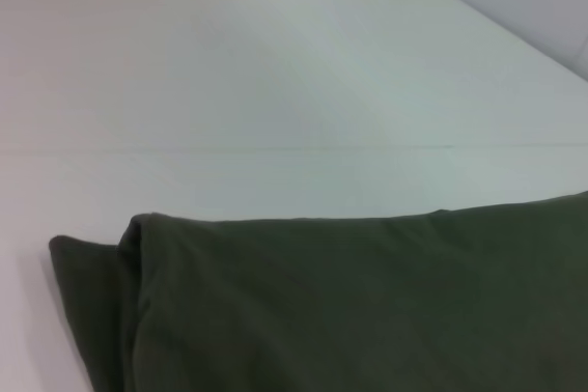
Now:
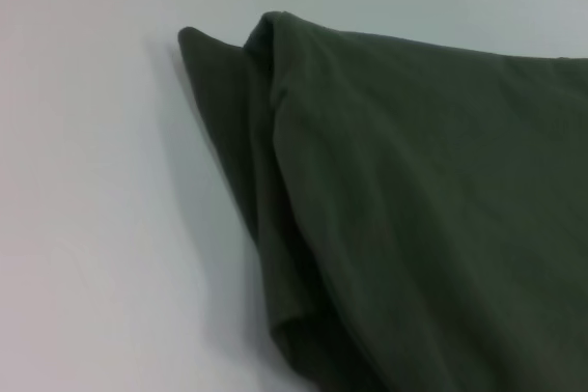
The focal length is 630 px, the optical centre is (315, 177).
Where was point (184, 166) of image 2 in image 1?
[51, 389]
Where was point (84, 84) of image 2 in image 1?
out of view
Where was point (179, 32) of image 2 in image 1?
[50, 242]
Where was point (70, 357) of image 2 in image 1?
out of view
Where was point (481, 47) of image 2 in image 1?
[365, 207]
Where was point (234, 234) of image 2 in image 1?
out of view
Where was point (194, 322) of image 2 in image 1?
out of view
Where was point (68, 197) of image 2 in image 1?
out of view
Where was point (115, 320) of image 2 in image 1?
out of view
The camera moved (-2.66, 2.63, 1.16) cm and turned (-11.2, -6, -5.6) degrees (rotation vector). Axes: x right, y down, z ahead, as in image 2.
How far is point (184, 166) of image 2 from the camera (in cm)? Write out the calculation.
In image 1: (51, 389)
Lens distortion: small
Without the rotation = (51, 389) rotated by (11.2, 6, 5.6) degrees = (122, 232)
Disparity in y = 232 - 166 = 66 px
Pixels from centre = 232 - 177 = 55 px
Depth = (focal length · move down - pixels from centre · move ahead) / disparity = (630 · 2.63 - 55 · 1.16) / 66 = (1656.9 - 63.8) / 66 = 1593.1 / 66 = 24.1 cm
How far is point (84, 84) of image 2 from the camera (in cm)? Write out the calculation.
In image 1: out of view, so can't triangulate
Estimated depth ≈ 25.7 cm
